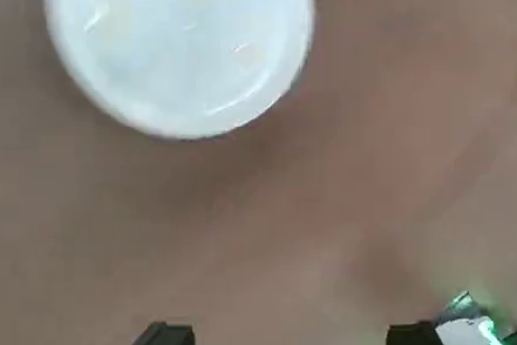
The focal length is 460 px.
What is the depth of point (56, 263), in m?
0.398
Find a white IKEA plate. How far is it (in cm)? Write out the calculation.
Pixel: (179, 1)
Opposite edges: (47, 19), (313, 19)
Span in pixels = 313 − 47 = 266 px
Real span ≈ 19.1 cm
Depth = focal length × real span ÷ span in pixels = 460 × 19.1 ÷ 266 = 33.0 cm
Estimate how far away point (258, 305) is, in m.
0.515
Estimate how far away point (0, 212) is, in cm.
36.0
